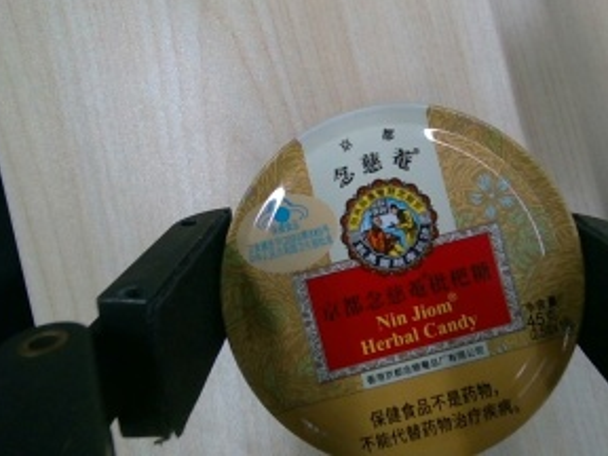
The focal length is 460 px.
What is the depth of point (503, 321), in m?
0.076
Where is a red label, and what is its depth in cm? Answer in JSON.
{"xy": [383, 315], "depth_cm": 7.5}
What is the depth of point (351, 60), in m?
0.130
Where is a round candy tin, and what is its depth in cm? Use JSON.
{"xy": [402, 292], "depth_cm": 7.6}
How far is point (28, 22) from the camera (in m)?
0.131
